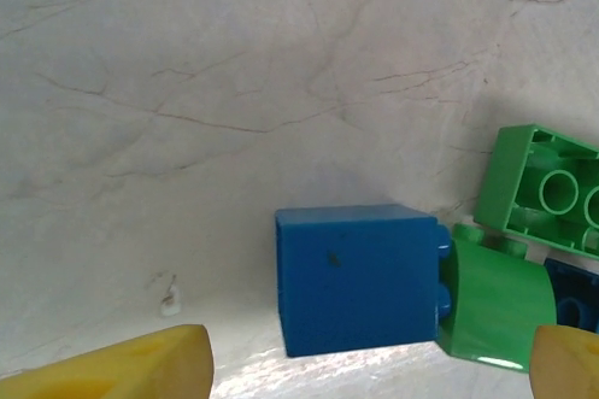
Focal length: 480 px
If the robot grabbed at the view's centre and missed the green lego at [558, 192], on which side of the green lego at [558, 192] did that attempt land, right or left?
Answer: left
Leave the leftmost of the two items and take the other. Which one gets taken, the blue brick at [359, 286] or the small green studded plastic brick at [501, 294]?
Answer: the small green studded plastic brick
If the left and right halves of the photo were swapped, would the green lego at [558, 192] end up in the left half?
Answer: yes
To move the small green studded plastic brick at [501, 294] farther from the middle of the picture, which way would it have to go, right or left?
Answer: right
